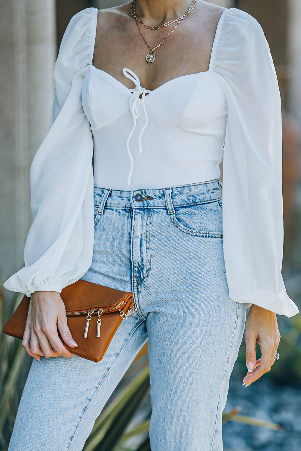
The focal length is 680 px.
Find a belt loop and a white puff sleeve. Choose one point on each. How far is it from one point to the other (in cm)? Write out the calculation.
Belt loop: at (169, 200), depth ≈ 129.2 cm
White puff sleeve: at (62, 175), depth ≈ 136.0 cm
Offset in the image plane ≈ 21.6 cm
Depth offset = 136.0 − 129.2 = 6.8 cm
Distance = √(offset in the image plane² + depth offset²) = √(21.6² + 6.8²) = 22.6 cm
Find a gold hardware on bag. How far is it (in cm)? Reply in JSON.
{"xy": [88, 323], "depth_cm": 126.7}
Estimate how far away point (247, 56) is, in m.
1.294
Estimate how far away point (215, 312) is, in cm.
125.9
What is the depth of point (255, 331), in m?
1.303
